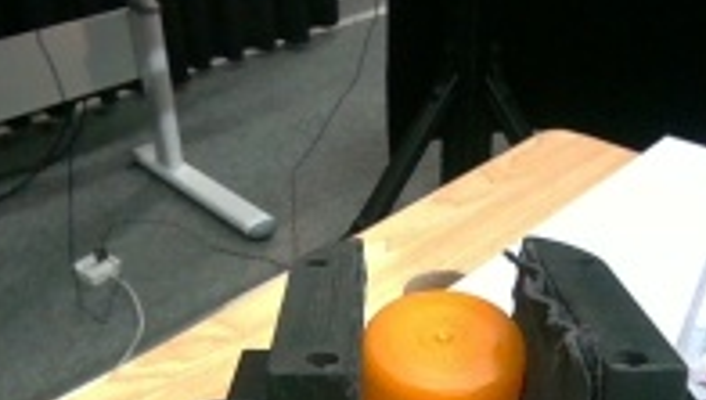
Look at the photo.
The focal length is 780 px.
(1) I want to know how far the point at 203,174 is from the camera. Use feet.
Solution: ~5.8 feet
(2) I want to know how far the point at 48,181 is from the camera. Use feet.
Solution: ~6.1 feet
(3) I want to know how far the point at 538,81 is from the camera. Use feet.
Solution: ~4.8 feet
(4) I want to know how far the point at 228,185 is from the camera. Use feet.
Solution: ~6.0 feet
